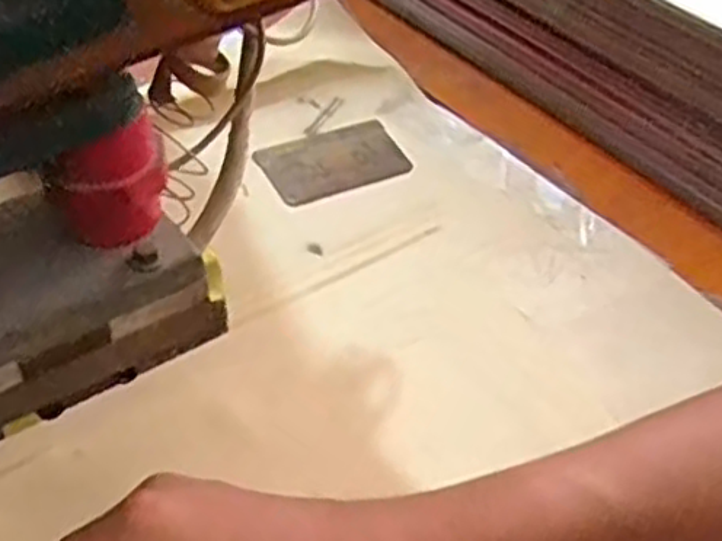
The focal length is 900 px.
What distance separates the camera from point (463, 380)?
0.407m

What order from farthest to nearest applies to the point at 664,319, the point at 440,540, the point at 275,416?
1. the point at 664,319
2. the point at 275,416
3. the point at 440,540

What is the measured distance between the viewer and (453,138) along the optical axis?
0.524 meters

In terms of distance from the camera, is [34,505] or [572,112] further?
[572,112]

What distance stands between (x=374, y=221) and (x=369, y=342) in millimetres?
84

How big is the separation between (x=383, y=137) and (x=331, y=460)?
215mm

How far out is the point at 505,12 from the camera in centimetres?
56.1

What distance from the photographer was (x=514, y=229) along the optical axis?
47.7cm

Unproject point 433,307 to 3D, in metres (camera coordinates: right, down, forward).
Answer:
(0.035, 0.018, 0.432)

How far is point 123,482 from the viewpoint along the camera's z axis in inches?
14.15

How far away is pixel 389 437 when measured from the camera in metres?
0.383

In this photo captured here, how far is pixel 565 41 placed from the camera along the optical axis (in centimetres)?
53.6

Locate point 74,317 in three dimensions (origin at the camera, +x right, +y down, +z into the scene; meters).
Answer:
(-0.089, 0.015, 0.276)

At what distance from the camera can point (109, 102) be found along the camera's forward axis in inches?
10.29

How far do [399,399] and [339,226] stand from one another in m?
0.114

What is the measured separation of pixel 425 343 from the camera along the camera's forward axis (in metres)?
0.417

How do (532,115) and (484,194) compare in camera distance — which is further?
(532,115)

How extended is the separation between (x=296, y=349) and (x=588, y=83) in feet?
0.822

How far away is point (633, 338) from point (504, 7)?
0.239 metres

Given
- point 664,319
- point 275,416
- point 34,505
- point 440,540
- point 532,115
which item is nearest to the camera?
point 440,540

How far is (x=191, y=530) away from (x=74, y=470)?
112mm

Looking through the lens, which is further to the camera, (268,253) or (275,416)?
(268,253)

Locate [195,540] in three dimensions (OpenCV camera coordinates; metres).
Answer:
(-0.049, 0.081, 0.266)
